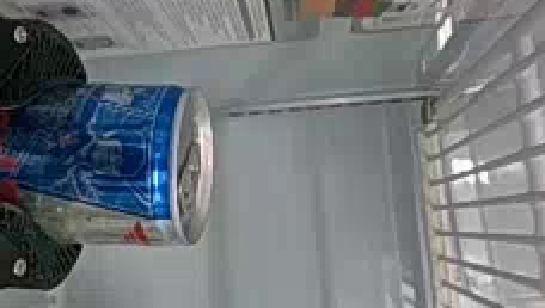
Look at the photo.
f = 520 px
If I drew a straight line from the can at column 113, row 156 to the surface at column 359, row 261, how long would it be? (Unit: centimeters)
Just about 27.9 centimeters.

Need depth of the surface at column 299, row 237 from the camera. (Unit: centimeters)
About 39.2 centimeters from the camera.

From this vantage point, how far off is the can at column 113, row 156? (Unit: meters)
About 0.142 meters from the camera.

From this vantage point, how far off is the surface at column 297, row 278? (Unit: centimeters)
38.9 centimeters.

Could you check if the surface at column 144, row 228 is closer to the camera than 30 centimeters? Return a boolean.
True

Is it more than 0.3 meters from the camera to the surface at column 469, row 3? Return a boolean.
False

